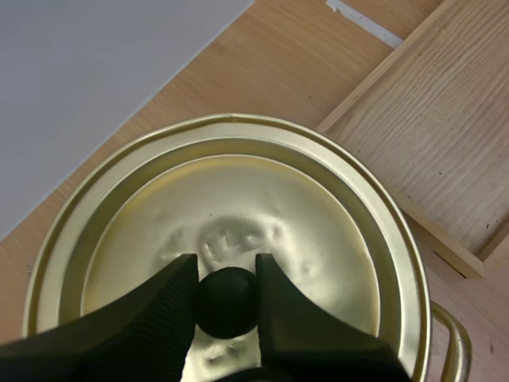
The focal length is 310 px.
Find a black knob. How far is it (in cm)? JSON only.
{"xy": [227, 305], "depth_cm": 11.6}
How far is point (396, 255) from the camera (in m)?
0.133
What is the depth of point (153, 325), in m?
0.081
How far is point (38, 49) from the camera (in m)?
0.334
